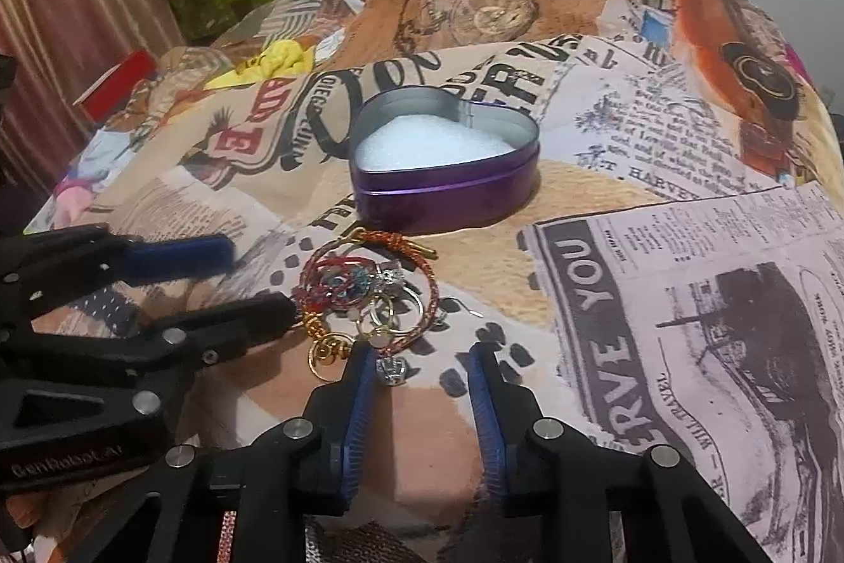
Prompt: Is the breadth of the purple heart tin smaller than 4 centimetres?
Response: No.

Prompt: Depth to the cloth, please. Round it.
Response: 13 centimetres.

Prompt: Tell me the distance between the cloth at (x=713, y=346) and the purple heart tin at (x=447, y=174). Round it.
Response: 14 centimetres.

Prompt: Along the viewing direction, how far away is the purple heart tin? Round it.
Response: 16 centimetres.

